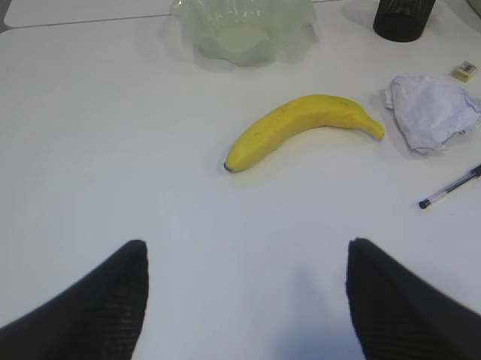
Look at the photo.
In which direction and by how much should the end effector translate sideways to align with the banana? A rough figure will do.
Best guess: 8 centimeters right.
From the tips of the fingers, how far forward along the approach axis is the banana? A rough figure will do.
I'd say 35 centimeters.
